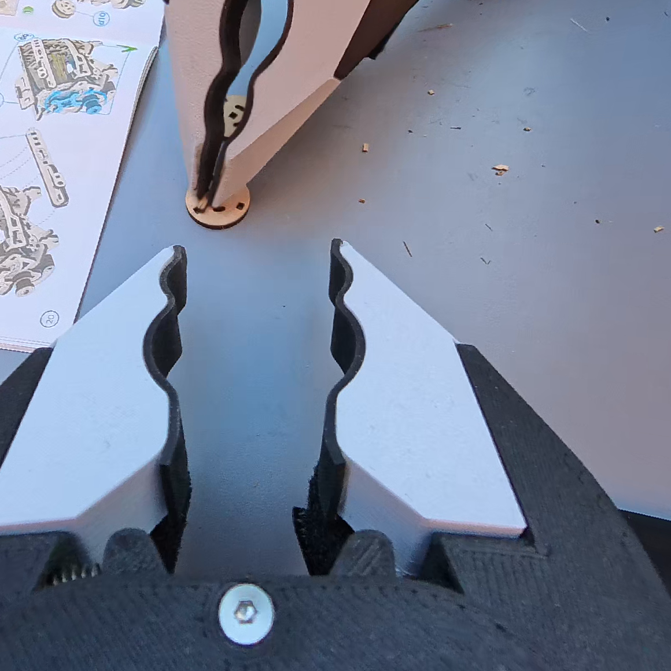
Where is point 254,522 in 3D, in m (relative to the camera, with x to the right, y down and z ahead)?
(-0.026, 0.056, 0.147)

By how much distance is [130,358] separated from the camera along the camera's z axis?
8.6 centimetres

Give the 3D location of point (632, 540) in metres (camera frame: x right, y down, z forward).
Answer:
(0.037, 0.026, 0.070)

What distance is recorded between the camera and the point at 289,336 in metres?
0.167

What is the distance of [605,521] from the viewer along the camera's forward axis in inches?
2.84

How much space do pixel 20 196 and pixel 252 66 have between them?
4.73 inches

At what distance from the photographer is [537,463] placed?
78mm

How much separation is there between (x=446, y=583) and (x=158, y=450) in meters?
0.043

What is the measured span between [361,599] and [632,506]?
14.8cm

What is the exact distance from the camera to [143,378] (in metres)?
0.082

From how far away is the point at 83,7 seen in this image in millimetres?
196

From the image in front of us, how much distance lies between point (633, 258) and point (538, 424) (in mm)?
154

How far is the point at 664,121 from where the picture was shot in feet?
0.770

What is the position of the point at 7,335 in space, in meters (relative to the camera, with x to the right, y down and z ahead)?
(-0.115, 0.000, 0.147)

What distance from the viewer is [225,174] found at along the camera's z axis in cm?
15.8

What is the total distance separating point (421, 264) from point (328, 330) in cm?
4.7

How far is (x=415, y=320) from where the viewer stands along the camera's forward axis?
0.104 m
